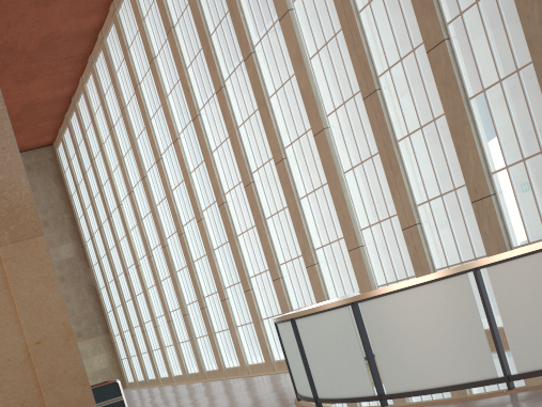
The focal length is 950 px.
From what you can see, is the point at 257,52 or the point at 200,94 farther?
the point at 200,94

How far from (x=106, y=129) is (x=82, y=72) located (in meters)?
3.56

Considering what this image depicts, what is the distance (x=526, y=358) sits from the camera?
1228cm

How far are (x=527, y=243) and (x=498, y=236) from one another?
777 mm

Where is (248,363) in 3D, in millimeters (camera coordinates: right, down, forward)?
(-909, 6647, 39084)

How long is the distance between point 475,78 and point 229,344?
2247 cm

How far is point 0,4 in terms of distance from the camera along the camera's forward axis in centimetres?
4012

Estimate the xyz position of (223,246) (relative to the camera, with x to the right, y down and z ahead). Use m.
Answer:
(-1.90, 1.72, 38.48)

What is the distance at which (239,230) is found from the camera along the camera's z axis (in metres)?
36.3

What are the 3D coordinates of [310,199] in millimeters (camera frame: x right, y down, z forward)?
(1212, -109, 29928)

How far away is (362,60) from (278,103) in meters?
5.98

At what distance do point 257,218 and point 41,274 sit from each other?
23.4 m

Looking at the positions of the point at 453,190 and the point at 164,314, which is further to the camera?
the point at 164,314

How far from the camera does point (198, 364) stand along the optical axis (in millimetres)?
45728

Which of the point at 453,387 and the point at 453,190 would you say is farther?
the point at 453,190

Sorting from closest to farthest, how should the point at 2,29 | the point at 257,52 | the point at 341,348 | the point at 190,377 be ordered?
the point at 341,348 → the point at 257,52 → the point at 2,29 → the point at 190,377

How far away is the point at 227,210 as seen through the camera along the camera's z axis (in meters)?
36.8

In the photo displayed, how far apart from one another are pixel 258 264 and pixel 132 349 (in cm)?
2681

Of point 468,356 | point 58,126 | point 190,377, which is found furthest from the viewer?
point 58,126

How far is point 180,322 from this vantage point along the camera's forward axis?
47380mm

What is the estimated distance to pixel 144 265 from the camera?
5119 centimetres

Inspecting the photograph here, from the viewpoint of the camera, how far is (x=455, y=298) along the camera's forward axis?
12.9m

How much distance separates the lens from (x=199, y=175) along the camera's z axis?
128 ft
